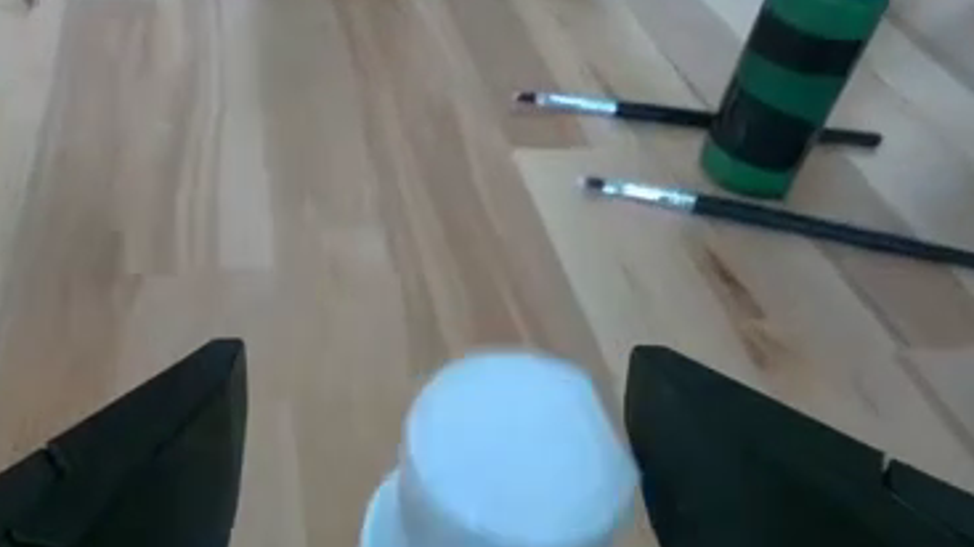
For a person standing opposite the camera and facing it, which side of the small white-capped paint bottle at pixel (502, 503) is the green bottle at pixel (826, 1) on from their point of view, right or left?
left

A robot ignoring depth compares the image sizes of the green bottle at pixel (826, 1) and the small white-capped paint bottle at pixel (502, 503). Would it underestimate or overestimate the true size of the green bottle at pixel (826, 1) relative to the small white-capped paint bottle at pixel (502, 503)?
underestimate

On a round trip from its current spot to the green bottle at pixel (826, 1) and back, does the gripper's return leg head left in the camera view?
yes

If the green bottle at pixel (826, 1) and the small white-capped paint bottle at pixel (502, 503) were lined up directly in front of the lens without changing how far each is from it, which would be at least partly hidden, the small white-capped paint bottle at pixel (502, 503) or the green bottle at pixel (826, 1)?
the green bottle

